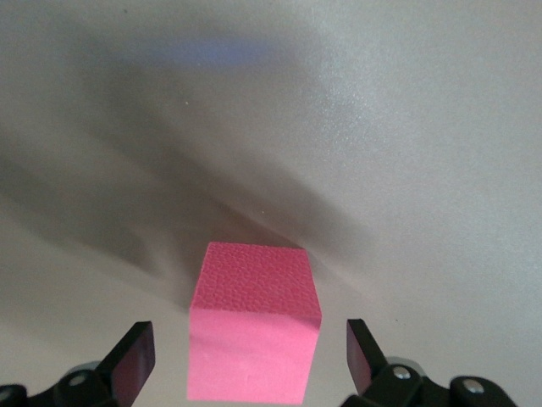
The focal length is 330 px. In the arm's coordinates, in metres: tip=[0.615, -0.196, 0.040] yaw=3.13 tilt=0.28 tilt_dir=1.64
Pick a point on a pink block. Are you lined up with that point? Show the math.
Pink block: pixel (255, 309)
Where the gripper would land: (251, 324)
Gap right in the image ≈ 0.003 m
Gap up in the image ≈ 0.020 m
Image right, in the arm's axes = (cos(yaw), sin(yaw)) = (cos(3.13), sin(3.13)) = (-1.000, 0.012)
Image up, in the arm's axes = (-sin(yaw), cos(yaw)) = (-0.012, -1.000)
Move = gap right * image right + gap up * image up = 0.003 * (-1.000, 0.012) + 0.020 * (-0.012, -1.000) = (-0.003, -0.020) m
Target = tip + move = (0.615, -0.196) + (-0.003, -0.020) = (0.612, -0.216) m
Distance to move = sqrt((-0.003)^2 + (-0.020)^2) = 0.02022 m
Lined up (within 0.02 m)? 0.02022 >= 0.02, so no
